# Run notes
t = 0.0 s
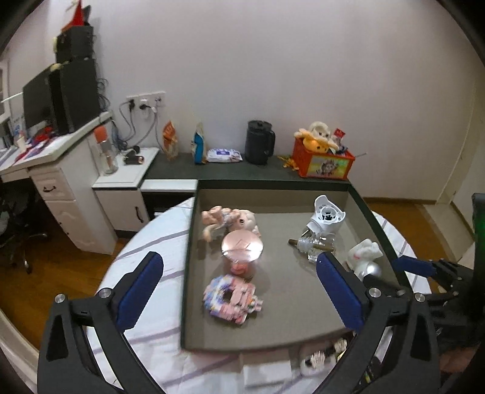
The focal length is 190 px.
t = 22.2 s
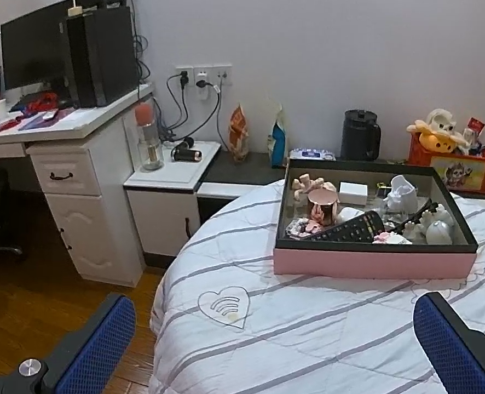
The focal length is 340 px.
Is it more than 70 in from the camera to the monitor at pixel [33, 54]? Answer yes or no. No
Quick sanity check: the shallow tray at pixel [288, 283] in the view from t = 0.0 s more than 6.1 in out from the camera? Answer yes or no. Yes
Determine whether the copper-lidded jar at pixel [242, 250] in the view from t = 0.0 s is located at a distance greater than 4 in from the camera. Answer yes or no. Yes
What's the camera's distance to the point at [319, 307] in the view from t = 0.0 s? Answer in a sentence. The distance from the camera to the point at [319, 307] in the view from t = 0.0 s is 7.5 in.
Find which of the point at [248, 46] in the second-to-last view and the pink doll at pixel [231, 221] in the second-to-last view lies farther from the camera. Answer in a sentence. As for the point at [248, 46] in the second-to-last view and the pink doll at pixel [231, 221] in the second-to-last view, the farther away is the point at [248, 46] in the second-to-last view.
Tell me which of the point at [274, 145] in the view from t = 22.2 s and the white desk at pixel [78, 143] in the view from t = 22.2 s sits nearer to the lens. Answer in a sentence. When the point at [274, 145] in the view from t = 22.2 s and the white desk at pixel [78, 143] in the view from t = 22.2 s are compared by distance to the camera, the closer is the white desk at pixel [78, 143] in the view from t = 22.2 s.
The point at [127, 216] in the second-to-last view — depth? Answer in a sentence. The estimated depth of the point at [127, 216] in the second-to-last view from the camera is 36.1 in.
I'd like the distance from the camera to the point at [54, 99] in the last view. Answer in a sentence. The range from the camera to the point at [54, 99] in the last view is 50.0 in.
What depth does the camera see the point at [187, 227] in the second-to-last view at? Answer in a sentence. The camera is separated from the point at [187, 227] in the second-to-last view by 11.1 in.
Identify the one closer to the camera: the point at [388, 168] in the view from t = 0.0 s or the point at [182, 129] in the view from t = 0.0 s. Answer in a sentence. Comparing the point at [388, 168] in the view from t = 0.0 s and the point at [182, 129] in the view from t = 0.0 s, the smaller distance from the camera belongs to the point at [182, 129] in the view from t = 0.0 s.
